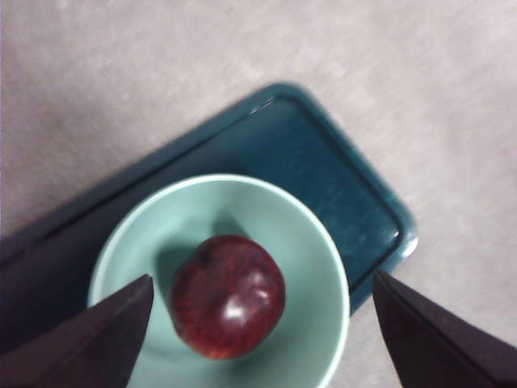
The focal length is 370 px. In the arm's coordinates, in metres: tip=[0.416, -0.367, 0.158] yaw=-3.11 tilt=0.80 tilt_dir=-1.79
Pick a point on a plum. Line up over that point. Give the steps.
Plum: at (228, 296)
Where the gripper would land: (238, 303)
Offset right in the picture ≈ -0.005 m
Offset up in the picture ≈ 0.004 m
Picture right, in the arm's axes = (cos(yaw), sin(yaw)) = (cos(-3.11), sin(-3.11)) = (-1.000, -0.032)
Picture up, in the arm's axes = (-sin(yaw), cos(yaw)) = (0.032, -1.000)
Move = offset right · picture right + offset up · picture up = -0.005 · (-1.000, -0.032) + 0.004 · (0.032, -1.000) = (0.005, -0.004) m
New position = tip + move = (0.416, -0.367) + (0.005, -0.004) = (0.421, -0.371) m
Length of the move = √(0.005² + (-0.004)²) = 0.006 m
Lined up to begin with (within 0.02 m)? 0.006 < 0.02, so yes
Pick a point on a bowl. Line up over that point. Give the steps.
Bowl: at (310, 242)
Where the gripper would land: (238, 303)
Offset right in the picture ≈ 0.042 m
Offset up in the picture ≈ 0.036 m
Picture right, in the arm's axes = (cos(yaw), sin(yaw)) = (cos(-3.11), sin(-3.11)) = (-1.000, -0.032)
Picture up, in the arm's axes = (-sin(yaw), cos(yaw)) = (0.032, -1.000)
Move = offset right · picture right + offset up · picture up = 0.042 · (-1.000, -0.032) + 0.036 · (0.032, -1.000) = (-0.041, -0.037) m
New position = tip + move = (0.416, -0.367) + (-0.041, -0.037) = (0.375, -0.404) m
Length of the move = √((-0.041)² + (-0.037)²) = 0.055 m
Lined up to begin with (within 0.02 m)? 0.055 ≥ 0.02, so no
